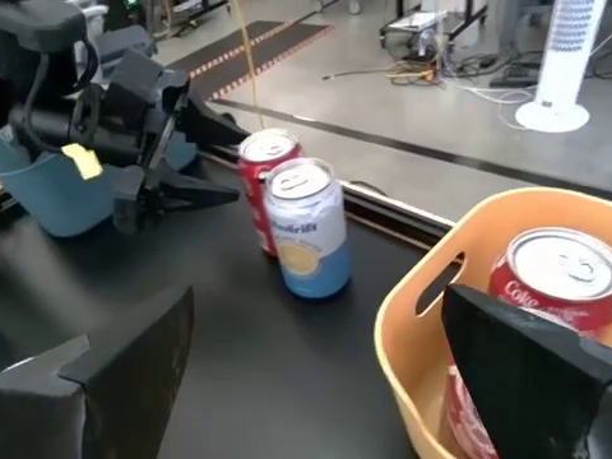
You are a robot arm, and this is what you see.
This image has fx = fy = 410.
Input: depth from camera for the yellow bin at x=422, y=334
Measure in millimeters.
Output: around 283 mm
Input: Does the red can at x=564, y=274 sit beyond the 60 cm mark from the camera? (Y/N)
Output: N
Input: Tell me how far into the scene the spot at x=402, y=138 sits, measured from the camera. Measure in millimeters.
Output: around 2178 mm
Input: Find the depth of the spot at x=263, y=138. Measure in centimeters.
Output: around 40.1 cm
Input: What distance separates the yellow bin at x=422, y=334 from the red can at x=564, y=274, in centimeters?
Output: around 9.3 cm
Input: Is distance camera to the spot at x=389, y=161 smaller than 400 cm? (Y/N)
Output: Y
